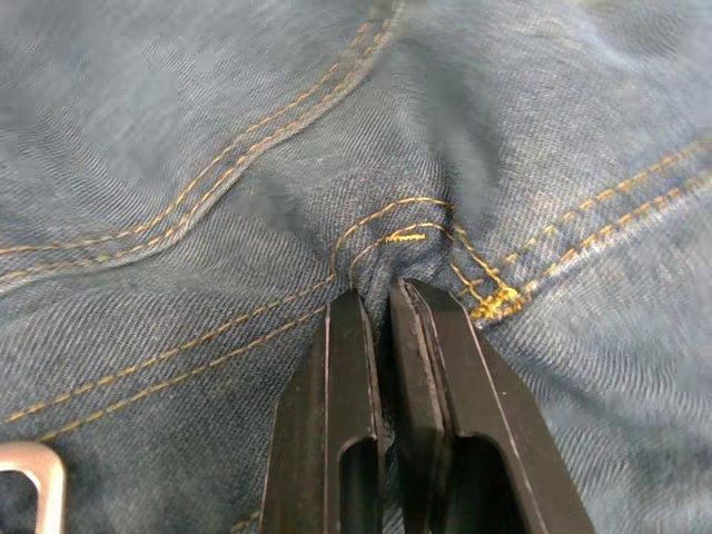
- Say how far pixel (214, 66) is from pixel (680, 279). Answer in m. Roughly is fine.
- Straight line: 0.12 m.
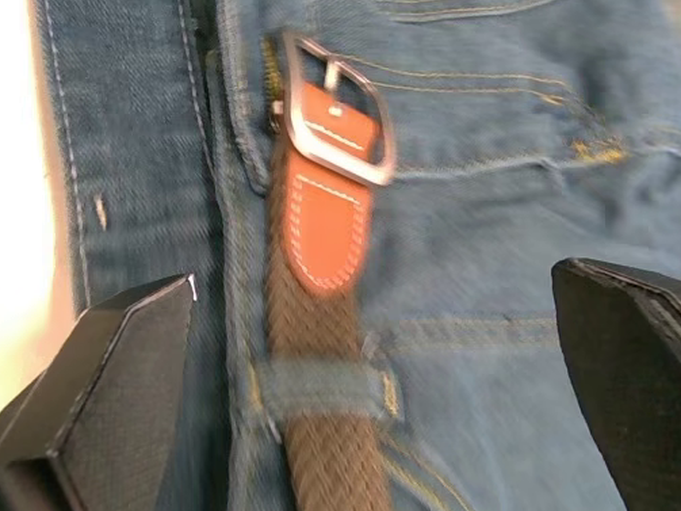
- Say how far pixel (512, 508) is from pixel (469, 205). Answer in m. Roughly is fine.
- Straight line: 0.10 m.
